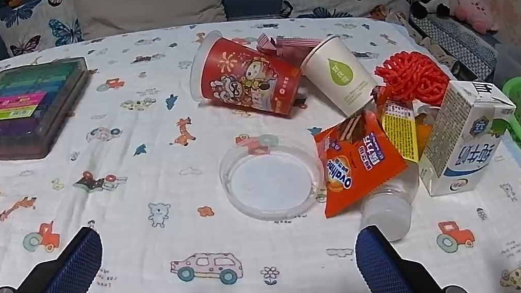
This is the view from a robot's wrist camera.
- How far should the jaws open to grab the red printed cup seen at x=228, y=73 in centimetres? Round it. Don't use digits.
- seven centimetres
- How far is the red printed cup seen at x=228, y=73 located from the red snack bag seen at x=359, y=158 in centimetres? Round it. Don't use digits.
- seventeen centimetres
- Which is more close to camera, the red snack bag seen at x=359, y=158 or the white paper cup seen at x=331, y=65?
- the red snack bag
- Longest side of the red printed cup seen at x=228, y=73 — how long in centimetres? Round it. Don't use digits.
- twelve centimetres
